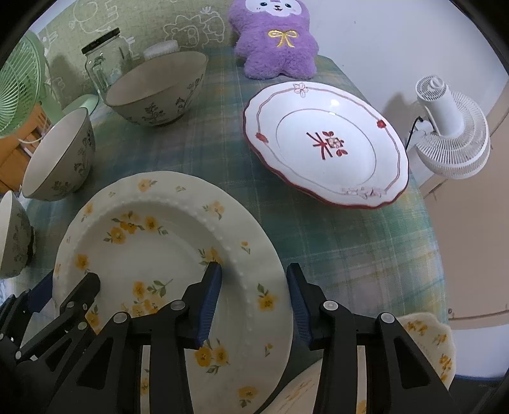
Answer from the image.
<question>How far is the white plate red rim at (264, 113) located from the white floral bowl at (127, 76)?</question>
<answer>0.189 m.</answer>
